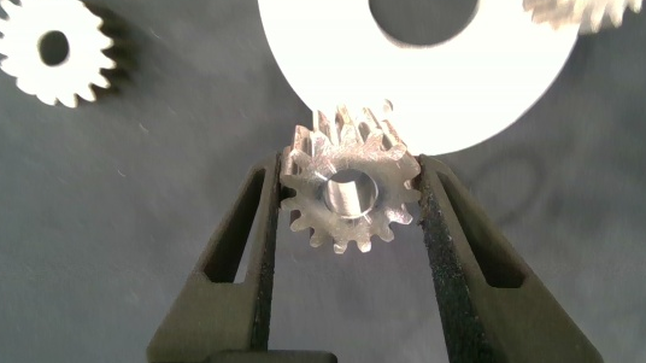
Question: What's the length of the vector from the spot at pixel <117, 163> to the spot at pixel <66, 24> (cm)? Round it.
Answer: 6 cm

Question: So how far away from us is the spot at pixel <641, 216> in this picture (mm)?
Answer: 206 mm

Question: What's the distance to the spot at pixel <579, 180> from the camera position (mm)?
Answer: 198 mm

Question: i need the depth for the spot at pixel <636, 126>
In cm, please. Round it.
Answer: 19 cm

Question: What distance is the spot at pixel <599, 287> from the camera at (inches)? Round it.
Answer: 8 in

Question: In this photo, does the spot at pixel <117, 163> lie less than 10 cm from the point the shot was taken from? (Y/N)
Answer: N

